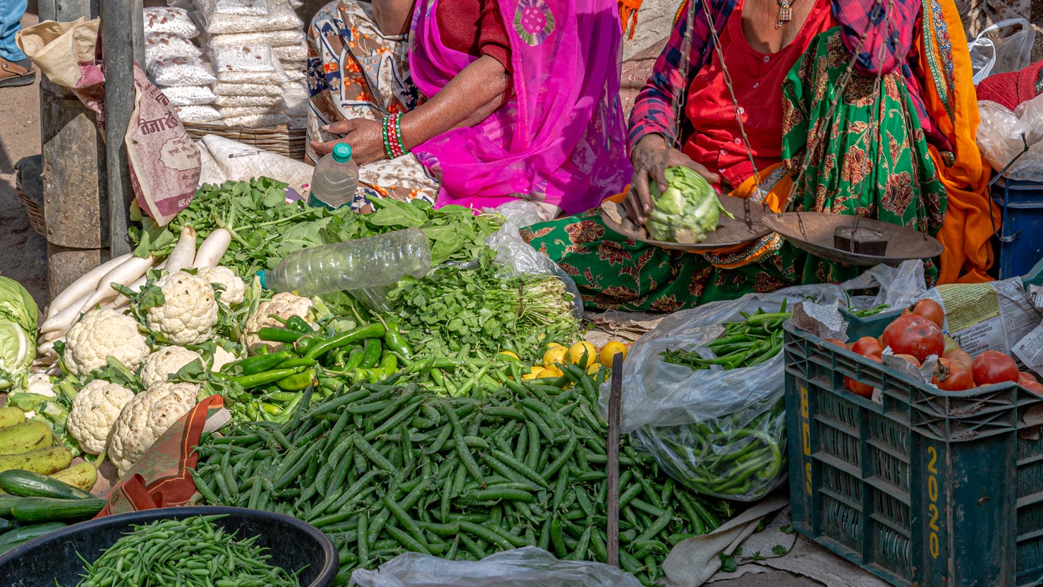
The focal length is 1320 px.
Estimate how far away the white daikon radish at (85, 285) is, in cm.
413.3
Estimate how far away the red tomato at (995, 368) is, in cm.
280.9
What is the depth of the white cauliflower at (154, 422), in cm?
341.8
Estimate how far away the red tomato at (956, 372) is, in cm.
277.7
